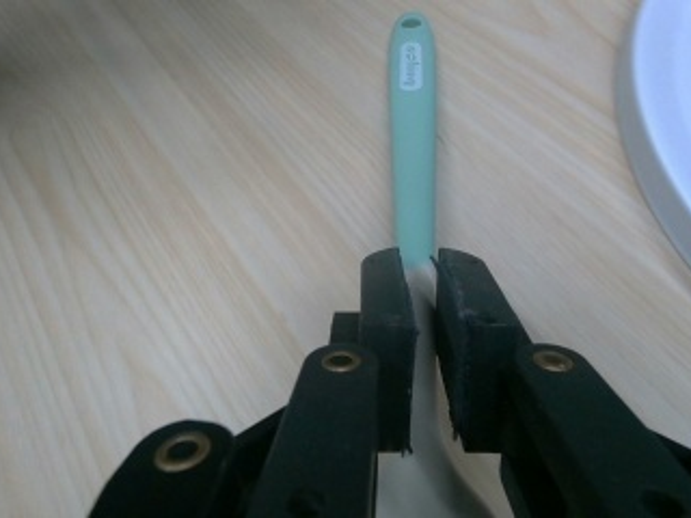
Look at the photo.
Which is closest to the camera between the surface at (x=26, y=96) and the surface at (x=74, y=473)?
the surface at (x=74, y=473)

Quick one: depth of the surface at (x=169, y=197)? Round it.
0.15 meters

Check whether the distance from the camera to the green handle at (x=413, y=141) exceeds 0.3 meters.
no

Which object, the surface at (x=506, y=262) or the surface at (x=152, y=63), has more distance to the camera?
the surface at (x=152, y=63)

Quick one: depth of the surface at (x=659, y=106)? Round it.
0.13 meters

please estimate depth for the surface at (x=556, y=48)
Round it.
0.16 meters

